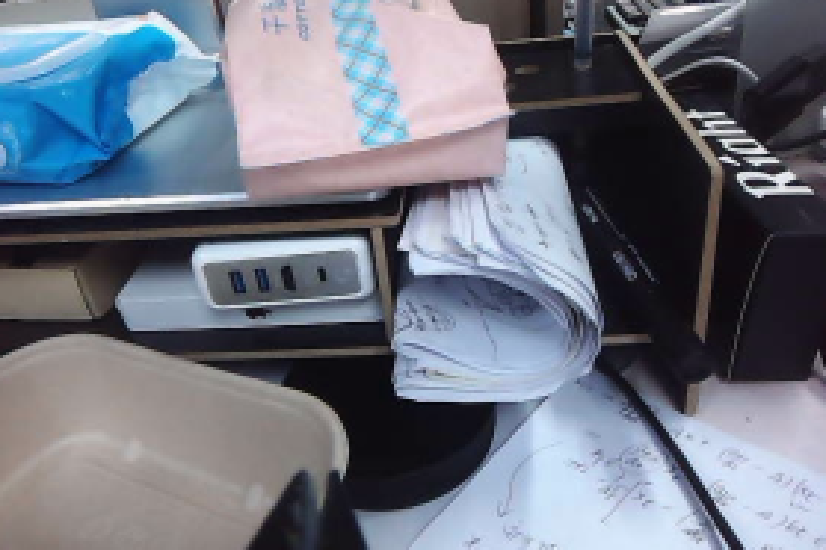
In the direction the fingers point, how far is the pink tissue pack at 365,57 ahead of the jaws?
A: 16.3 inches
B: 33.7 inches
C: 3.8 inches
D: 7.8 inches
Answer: D
